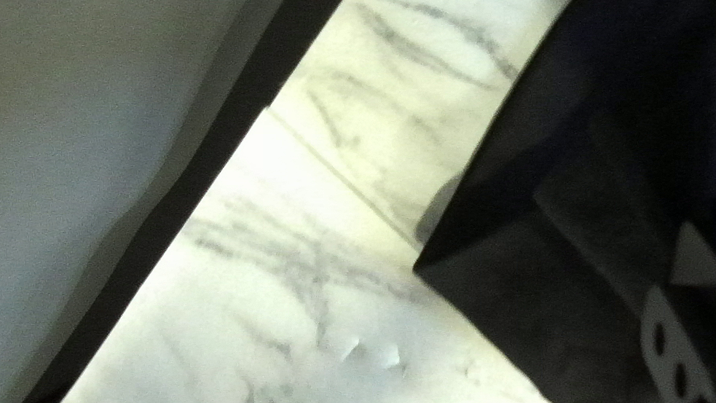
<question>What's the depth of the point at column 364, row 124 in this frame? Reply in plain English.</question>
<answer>The point at column 364, row 124 sits about 26.8cm away.</answer>
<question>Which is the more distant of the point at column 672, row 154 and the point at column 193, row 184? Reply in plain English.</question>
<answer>The farther one is the point at column 193, row 184.</answer>
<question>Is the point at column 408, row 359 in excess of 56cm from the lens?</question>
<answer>no</answer>
